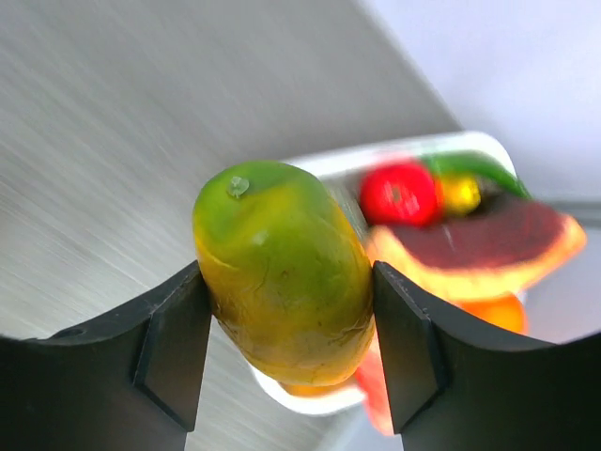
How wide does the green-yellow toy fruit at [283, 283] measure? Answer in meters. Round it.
~0.06 m
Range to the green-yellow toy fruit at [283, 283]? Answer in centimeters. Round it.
~11 cm
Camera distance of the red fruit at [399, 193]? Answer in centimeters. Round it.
~34 cm
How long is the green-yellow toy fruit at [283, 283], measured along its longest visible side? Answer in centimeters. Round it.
~9 cm
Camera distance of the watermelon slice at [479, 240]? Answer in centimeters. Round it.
~35 cm
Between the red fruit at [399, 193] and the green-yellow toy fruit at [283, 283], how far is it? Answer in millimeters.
~250 mm
